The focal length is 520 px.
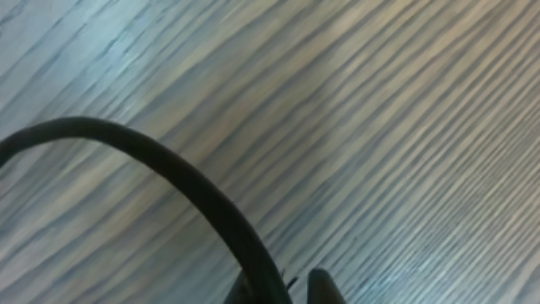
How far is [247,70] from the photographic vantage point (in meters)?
0.193

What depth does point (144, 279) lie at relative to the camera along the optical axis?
0.645 ft

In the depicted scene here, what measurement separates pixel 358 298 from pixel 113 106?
12.2 centimetres

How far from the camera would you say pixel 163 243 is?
196 mm

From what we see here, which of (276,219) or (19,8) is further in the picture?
(276,219)

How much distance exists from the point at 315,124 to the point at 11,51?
0.111 m

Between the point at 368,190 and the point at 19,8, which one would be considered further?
the point at 368,190

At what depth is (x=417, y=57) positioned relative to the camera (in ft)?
0.669

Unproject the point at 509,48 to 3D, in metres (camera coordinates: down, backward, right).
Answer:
(-0.044, -0.210, 0.102)

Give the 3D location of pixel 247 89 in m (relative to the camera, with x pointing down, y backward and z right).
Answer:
(-0.024, -0.194, -0.008)

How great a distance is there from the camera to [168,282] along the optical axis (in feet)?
0.650

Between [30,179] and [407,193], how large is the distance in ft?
0.467

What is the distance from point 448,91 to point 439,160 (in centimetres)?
2.9

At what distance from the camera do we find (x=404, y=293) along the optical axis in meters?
0.216

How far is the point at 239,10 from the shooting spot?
7.46 inches

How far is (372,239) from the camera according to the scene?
21.1cm

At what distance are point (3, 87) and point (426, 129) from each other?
0.159 m

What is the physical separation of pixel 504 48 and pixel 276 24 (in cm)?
9.9

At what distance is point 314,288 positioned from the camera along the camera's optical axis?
0.284 feet

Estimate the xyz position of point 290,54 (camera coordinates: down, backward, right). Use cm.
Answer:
(-3.8, -19.5, 0.8)

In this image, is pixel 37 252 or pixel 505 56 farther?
pixel 505 56
